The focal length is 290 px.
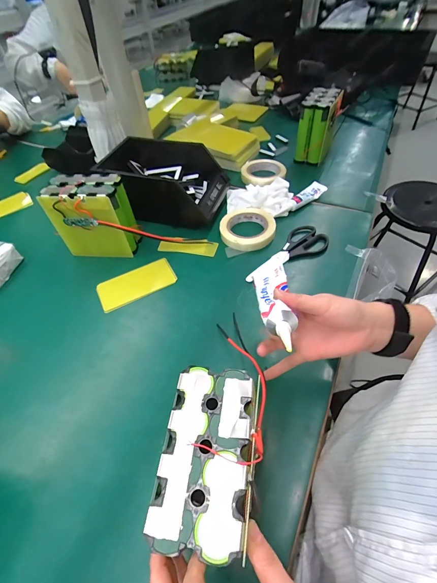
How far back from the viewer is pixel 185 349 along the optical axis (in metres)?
0.453

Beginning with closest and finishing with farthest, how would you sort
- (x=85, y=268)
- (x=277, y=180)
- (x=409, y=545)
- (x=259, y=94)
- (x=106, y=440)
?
(x=409, y=545), (x=106, y=440), (x=85, y=268), (x=277, y=180), (x=259, y=94)

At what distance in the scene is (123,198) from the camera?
0.526 metres

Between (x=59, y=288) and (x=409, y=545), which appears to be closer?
(x=409, y=545)

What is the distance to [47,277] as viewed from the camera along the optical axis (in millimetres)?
580

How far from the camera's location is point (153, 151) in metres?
0.673

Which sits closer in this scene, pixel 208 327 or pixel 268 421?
pixel 268 421

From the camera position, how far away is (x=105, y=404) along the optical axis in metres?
0.405

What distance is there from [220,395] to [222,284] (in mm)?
286

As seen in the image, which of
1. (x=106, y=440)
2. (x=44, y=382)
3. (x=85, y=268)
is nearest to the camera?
(x=106, y=440)

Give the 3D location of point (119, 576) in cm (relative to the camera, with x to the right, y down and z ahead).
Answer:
(-10.2, 29.2, 29.6)

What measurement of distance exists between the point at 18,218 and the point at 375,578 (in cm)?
87.6

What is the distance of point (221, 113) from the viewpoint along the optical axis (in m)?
1.023

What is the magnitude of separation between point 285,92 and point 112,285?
1.011 meters

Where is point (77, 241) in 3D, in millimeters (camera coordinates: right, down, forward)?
(-276, -98, 565)

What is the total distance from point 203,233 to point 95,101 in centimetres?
33.6

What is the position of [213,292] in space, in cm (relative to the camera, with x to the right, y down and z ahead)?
(-0.9, 0.1, 52.1)

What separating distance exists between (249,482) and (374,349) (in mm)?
211

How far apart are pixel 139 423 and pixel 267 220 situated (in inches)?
17.47

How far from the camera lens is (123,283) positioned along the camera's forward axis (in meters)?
0.542

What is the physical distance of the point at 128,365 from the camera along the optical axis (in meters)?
0.439

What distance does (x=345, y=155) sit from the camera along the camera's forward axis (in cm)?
84.0
